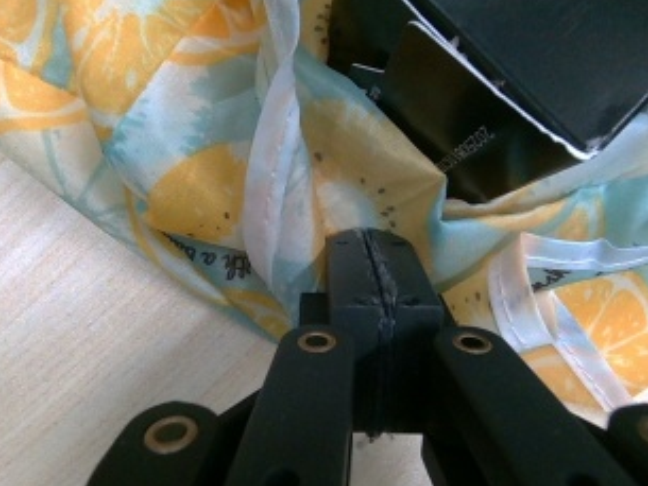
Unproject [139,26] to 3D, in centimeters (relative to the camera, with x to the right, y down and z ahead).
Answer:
(-4.2, -5.0, 10.4)

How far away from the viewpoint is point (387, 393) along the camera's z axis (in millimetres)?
78

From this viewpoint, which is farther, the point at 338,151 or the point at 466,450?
the point at 338,151

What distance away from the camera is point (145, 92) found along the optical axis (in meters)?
0.103

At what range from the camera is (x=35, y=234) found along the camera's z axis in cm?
11.1

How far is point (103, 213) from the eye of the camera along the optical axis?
10.7 centimetres

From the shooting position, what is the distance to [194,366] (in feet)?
0.361

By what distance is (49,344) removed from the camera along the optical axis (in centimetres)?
10.8

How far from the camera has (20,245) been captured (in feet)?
0.362

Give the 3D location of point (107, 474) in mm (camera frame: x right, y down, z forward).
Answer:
(-24, 26, 51)

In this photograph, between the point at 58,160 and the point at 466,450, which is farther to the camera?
the point at 58,160

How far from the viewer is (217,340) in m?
0.111

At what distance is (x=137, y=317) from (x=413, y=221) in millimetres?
69

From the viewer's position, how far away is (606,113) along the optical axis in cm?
7.7

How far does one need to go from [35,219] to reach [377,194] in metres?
0.083

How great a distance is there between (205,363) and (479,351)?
68 millimetres

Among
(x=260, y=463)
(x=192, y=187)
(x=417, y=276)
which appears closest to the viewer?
(x=260, y=463)

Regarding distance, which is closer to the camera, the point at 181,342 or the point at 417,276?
the point at 417,276

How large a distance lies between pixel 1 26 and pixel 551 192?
13.3 centimetres

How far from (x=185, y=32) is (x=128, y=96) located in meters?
0.021

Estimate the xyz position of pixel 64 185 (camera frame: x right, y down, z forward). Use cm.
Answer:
(-5.9, -1.3, 10.4)

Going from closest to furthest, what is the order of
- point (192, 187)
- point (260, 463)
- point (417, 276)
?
point (260, 463)
point (417, 276)
point (192, 187)

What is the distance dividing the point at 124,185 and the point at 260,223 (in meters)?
0.035
